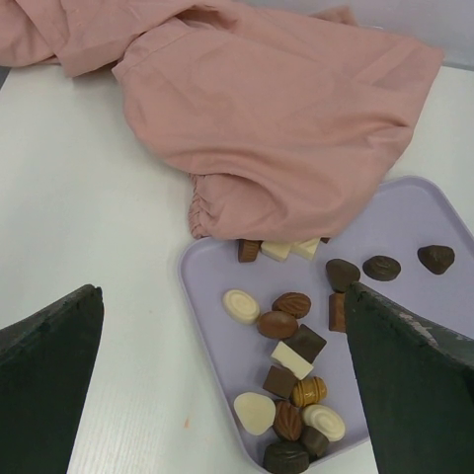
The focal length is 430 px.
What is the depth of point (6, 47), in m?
0.480
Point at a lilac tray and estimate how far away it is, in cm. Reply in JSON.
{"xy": [408, 219], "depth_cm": 46.3}
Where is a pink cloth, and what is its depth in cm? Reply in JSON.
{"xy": [275, 96], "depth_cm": 45.9}
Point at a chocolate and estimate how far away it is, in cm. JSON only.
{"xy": [434, 254], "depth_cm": 42.9}
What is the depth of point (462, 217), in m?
0.473
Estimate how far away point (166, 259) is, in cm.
41.9
